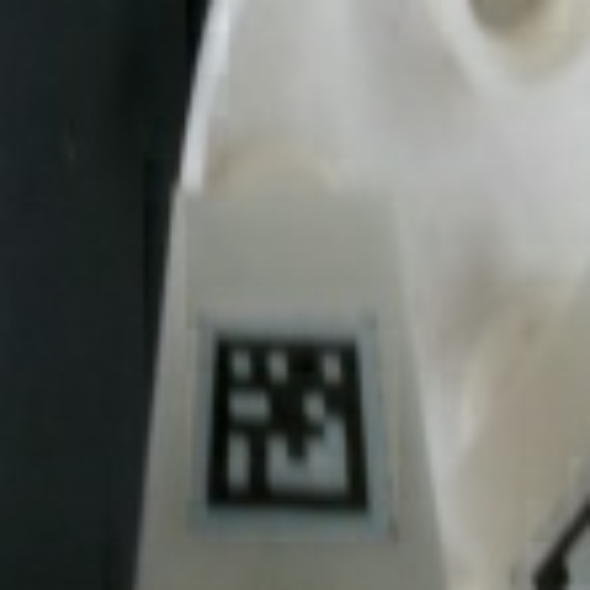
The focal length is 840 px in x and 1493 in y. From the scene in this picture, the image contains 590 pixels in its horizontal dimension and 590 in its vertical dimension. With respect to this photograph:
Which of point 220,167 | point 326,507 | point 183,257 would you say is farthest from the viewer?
point 220,167

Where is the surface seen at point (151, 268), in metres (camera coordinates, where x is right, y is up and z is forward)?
(-0.030, 0.003, 0.176)

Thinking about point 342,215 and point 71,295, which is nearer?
point 342,215

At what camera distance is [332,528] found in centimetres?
10.3

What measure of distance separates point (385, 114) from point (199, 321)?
6.2 centimetres

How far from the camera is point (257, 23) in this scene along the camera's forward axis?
164 mm

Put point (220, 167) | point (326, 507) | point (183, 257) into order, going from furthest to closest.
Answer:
point (220, 167)
point (183, 257)
point (326, 507)

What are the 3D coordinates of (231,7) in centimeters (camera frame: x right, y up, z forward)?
(-1.2, 2.9, 15.2)

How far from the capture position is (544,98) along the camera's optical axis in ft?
0.567

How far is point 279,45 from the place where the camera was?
0.542 feet

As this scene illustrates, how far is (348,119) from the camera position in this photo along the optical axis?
0.557 ft

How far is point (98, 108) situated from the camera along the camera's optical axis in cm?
16.9

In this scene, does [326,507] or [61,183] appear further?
[61,183]

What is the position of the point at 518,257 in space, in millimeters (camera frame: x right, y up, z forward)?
(46, 4, 178)

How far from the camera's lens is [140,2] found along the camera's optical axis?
0.166 metres

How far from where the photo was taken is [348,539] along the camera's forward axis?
0.102m

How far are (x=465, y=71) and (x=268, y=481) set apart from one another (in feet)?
0.269

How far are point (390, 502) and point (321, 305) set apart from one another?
25 mm

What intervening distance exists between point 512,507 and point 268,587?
0.212 feet

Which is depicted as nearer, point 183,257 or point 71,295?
point 183,257

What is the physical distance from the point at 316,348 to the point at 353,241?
19 mm

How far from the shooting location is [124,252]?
175 mm
